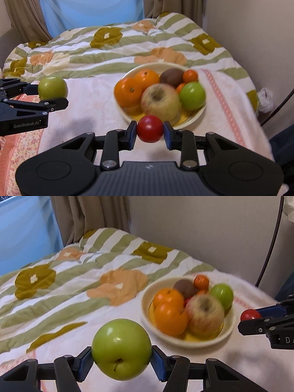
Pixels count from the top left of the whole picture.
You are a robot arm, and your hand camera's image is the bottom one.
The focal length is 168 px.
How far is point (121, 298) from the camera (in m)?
0.67
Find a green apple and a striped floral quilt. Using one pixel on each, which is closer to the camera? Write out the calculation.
Green apple: at (121, 349), depth: about 12.1 cm
Striped floral quilt: at (47, 295), depth: about 72.2 cm
Depths: 12.1 < 72.2
Answer: green apple
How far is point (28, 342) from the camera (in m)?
0.57
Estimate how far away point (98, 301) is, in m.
0.67
